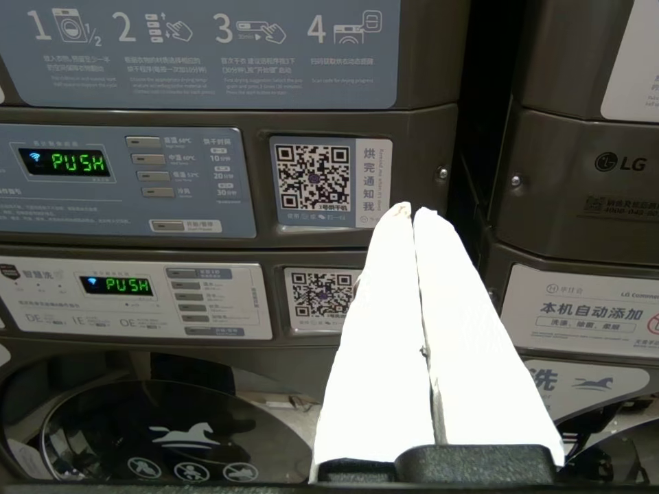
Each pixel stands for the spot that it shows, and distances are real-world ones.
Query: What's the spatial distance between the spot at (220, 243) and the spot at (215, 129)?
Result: It's about 0.113 m.
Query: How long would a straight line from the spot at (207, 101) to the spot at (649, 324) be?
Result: About 0.463 m apart.
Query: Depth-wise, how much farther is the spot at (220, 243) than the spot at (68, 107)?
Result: by 0.064 m
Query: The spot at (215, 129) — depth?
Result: Close to 0.363 m.
